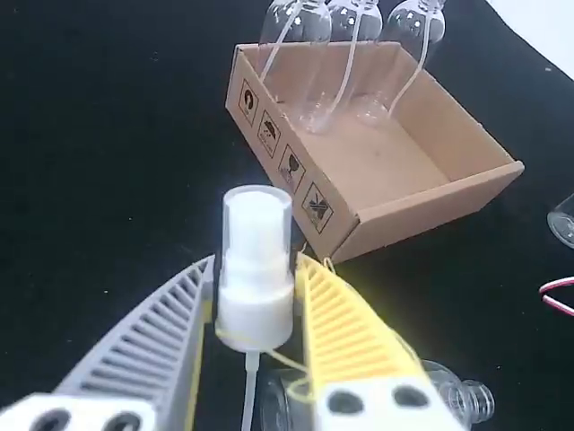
Operator: The spot at pixel 404,281 or the cardboard box @ 377,216, which one's closer?
A. the spot at pixel 404,281 B. the cardboard box @ 377,216
Robot: B. the cardboard box @ 377,216
Operator: Please report the distance between the lens and the spot at pixel 106,190.
A. 26cm B. 41cm
Robot: A. 26cm
Operator: Seen from the camera, which is farther off, the spot at pixel 200,52 or the spot at pixel 258,198?
A. the spot at pixel 258,198 B. the spot at pixel 200,52
Robot: B. the spot at pixel 200,52
Operator: Distance, the cardboard box @ 377,216 to the spot at pixel 200,52?
A. 12cm B. 49cm C. 25cm D. 6cm
Robot: C. 25cm
Operator: How big is the depth gap between the spot at pixel 199,298 and the spot at pixel 345,409?
A. 3cm B. 2cm
Robot: A. 3cm
Operator: Estimate how far from the lens the spot at pixel 333,36 is.
A. 29cm B. 43cm C. 64cm D. 97cm
Robot: A. 29cm
